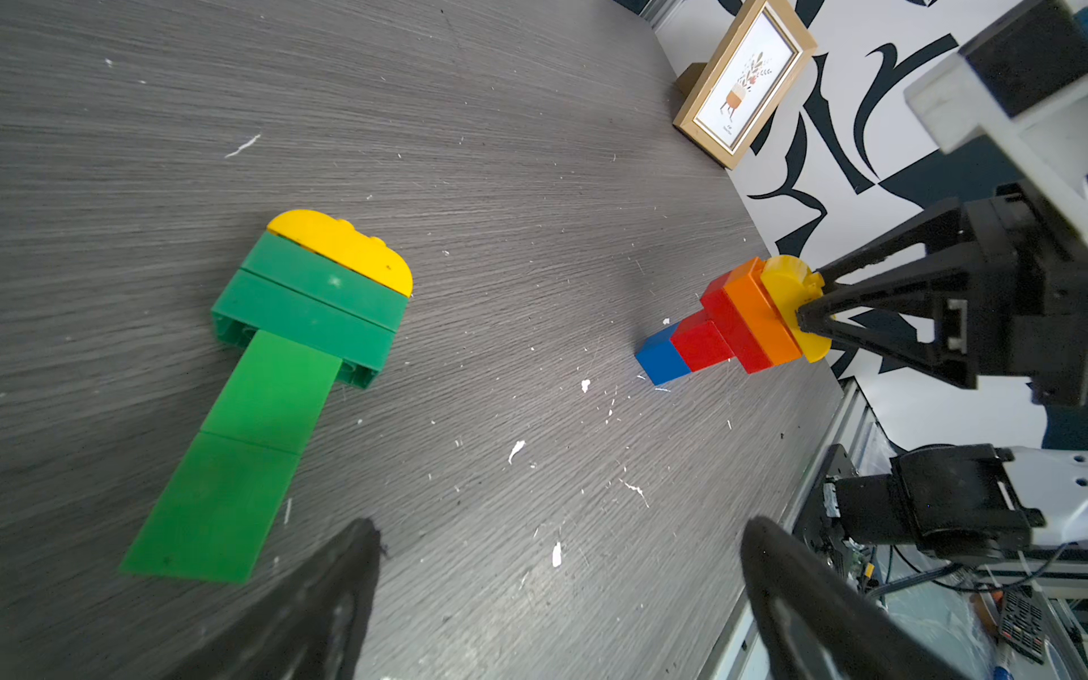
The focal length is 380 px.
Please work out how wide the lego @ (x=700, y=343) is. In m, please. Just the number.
0.035
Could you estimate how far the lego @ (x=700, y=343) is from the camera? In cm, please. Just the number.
28.4
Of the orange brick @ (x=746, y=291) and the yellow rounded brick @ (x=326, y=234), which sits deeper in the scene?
orange brick
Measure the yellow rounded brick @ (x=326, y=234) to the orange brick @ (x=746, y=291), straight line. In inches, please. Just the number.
9.5
